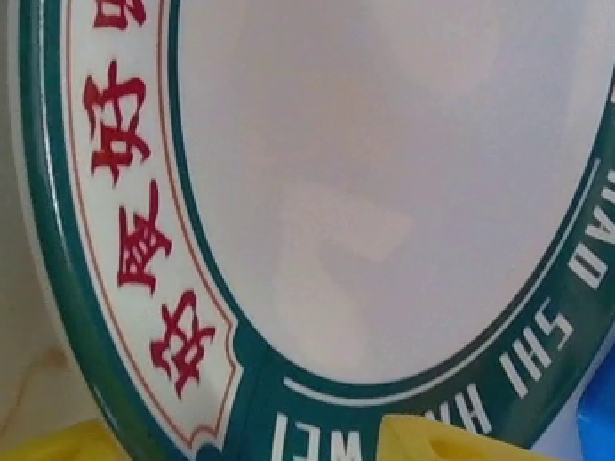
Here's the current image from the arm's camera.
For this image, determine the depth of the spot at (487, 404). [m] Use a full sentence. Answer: The z-distance from the camera to the spot at (487, 404) is 0.159m.
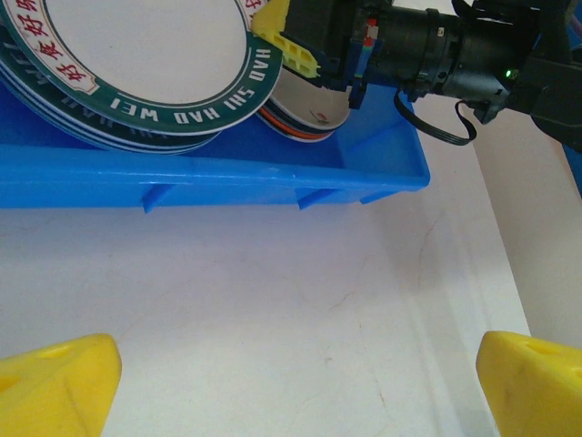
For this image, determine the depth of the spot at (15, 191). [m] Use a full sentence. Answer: The z-distance from the camera to the spot at (15, 191) is 0.182m.
